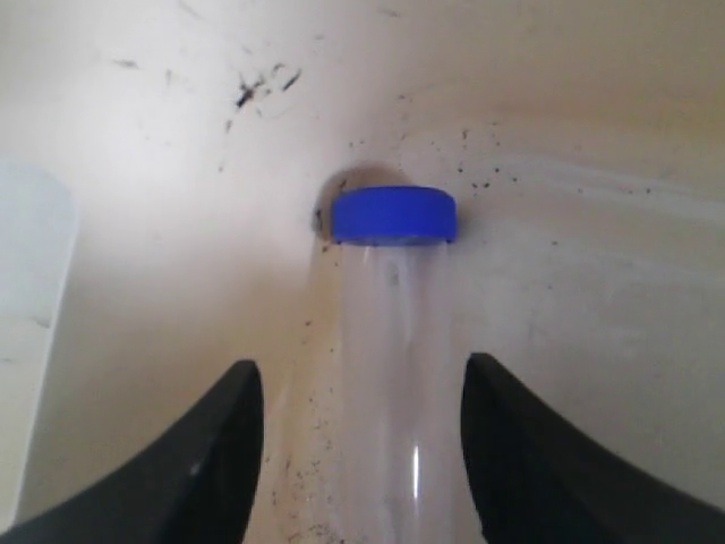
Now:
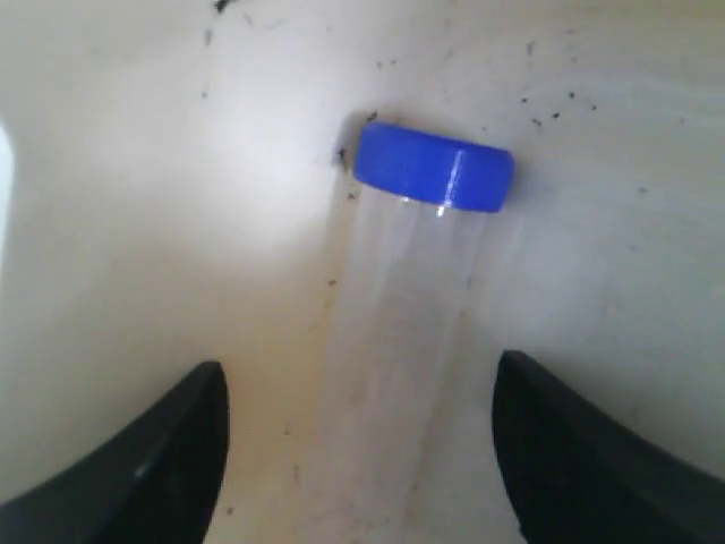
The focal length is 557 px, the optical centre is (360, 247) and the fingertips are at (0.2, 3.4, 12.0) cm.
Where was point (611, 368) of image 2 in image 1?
[542, 376]
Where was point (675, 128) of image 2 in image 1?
[574, 196]
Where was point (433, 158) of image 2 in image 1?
[403, 205]
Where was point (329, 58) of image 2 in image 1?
[314, 137]
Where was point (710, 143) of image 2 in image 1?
[599, 209]
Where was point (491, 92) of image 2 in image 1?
[435, 165]
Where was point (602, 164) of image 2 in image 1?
[527, 219]
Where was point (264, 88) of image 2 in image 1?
[264, 161]
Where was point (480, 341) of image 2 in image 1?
[448, 354]
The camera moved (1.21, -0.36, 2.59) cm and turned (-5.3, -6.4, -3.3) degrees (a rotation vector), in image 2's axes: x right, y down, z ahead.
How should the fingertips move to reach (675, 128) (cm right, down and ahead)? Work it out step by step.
Same point in image 1: (574, 196)
Lens distortion: too large to triangulate
Estimated depth ~ 10.4 cm
Right of the camera = (x - centre x) * depth / focal length = (675 - 360) * 10.4 / 557 = 5.9 cm
Down from the camera = (y - centre y) * depth / focal length = (128 - 247) * 10.4 / 557 = -2.2 cm
Offset = (right, down, depth) - fingertips = (5.9, -2.2, 10.4) - (0.2, 3.4, 12.0) = (5.7, -5.6, -1.6) cm
Between the fingers? no
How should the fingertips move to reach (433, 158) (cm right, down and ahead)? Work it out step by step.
Same point in image 1: (403, 205)
Lens distortion: small
Without the rotation = (403, 205) rotated by (5.3, 6.4, 3.3) degrees = (471, 156)
Shift in x = 471 - 433 = 38 px
Pixels from centre = 471 - 360 = 111 px
Depth = (focal length * move right - pixels from centre * move ahead) / shift = (557 * 1.21 - 111 * 2.59) / 38 = (673.97 - 287.49) / 38 = 386.48 / 38 = 10.2 cm
Right of the camera = (x - centre x) * depth / focal length = (433 - 360) * 10.2 / 557 = 1.3 cm
Down from the camera = (y - centre y) * depth / focal length = (158 - 247) * 10.2 / 557 = -1.6 cm
Offset = (right, down, depth) - fingertips = (1.3, -1.6, 10.2) - (0.2, 3.4, 12.0) = (1.1, -5.0, -1.8) cm
Between the fingers? no
